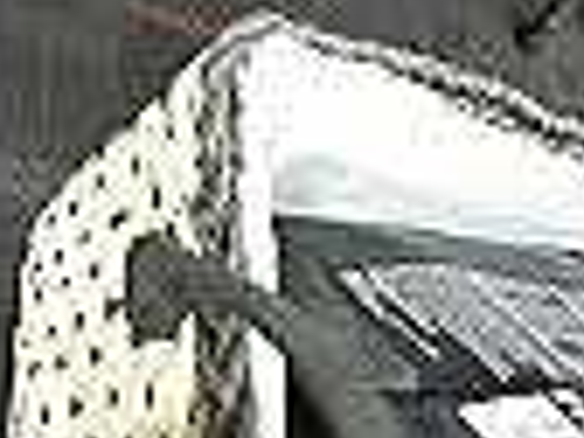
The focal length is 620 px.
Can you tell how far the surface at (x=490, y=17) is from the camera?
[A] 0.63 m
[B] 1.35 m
[B] 1.35 m
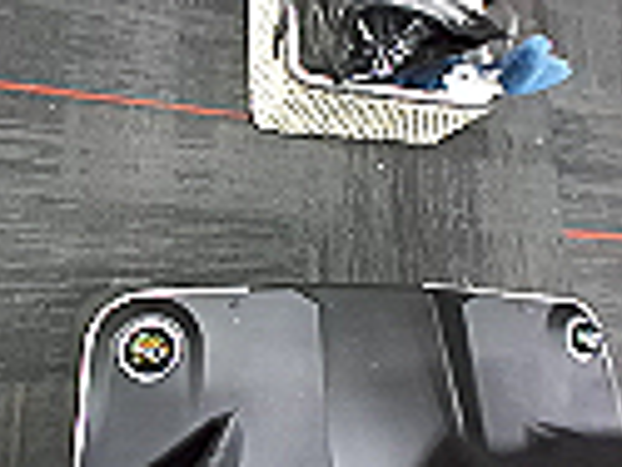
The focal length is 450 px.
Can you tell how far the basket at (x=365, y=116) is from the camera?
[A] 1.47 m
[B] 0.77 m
[B] 0.77 m
